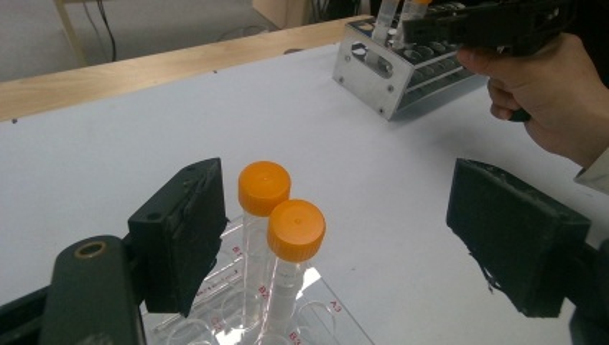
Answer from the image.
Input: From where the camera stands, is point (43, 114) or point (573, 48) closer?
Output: point (573, 48)
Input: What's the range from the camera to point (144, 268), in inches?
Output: about 2.6 inches
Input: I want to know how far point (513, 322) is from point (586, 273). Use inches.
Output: about 8.1 inches
